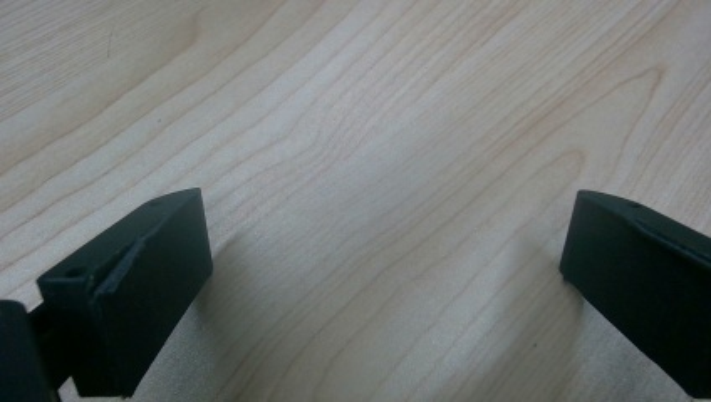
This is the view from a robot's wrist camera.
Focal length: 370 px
Prompt: How far from the camera would you say pixel (x=671, y=118) is in centimetres?
Response: around 12.4 cm

Prompt: What's the range from the camera to pixel (x=302, y=170) in centimetres?
Response: around 11.5 cm

Prompt: Let me know how far beyond pixel (x=151, y=248) pixel (x=242, y=191) sits along the viewing direction. I need it in centimetres.
Response: around 4.7 cm

Prompt: What's the depth of pixel (x=401, y=47) in this frame in centimetres?
Response: around 13.2 cm

Prompt: Give me the range from the camera to pixel (x=448, y=62). I need it in centimetres.
Response: around 13.0 cm

Prompt: How far away does pixel (x=317, y=138) sit from the point where this was shot in centimetres?
Response: around 11.8 cm

Prompt: Roughly how far is pixel (x=448, y=62) from pixel (x=401, y=47) in the actual scene in centimetres?
Response: around 1.8 cm

